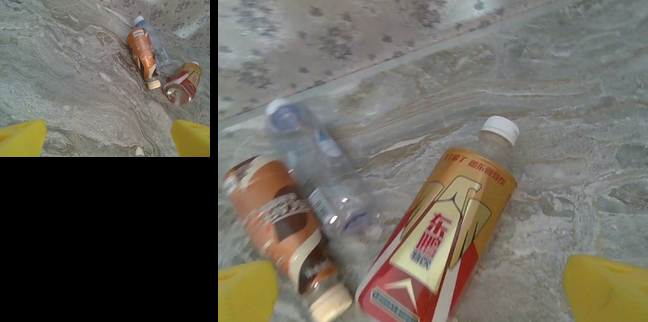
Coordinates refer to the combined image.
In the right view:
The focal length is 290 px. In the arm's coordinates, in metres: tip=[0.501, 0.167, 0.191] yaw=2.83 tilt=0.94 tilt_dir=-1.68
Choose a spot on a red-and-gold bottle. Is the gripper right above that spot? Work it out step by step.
Red-and-gold bottle: at (434, 244)
Going straight down, the gripper lands at: (476, 293)
Offset right in the picture ≈ -0.017 m
Offset up in the picture ≈ 0.028 m
Picture right, in the arm's axes = (cos(yaw), sin(yaw)) = (cos(2.83), sin(2.83)) = (-0.952, 0.307)
Picture up, in the arm's axes = (-sin(yaw), cos(yaw)) = (-0.307, -0.952)
Move = offset right * picture right + offset up * picture up = -0.017 * (-0.952, 0.307) + 0.028 * (-0.307, -0.952) = (0.008, -0.032) m
New position = tip + move = (0.501, 0.167) + (0.008, -0.032) = (0.509, 0.135) m
Distance to move = sqrt(0.008^2 + (-0.032)^2) = 0.033 m
Lined up (within 0.02 m)? 0.033 >= 0.02, so no
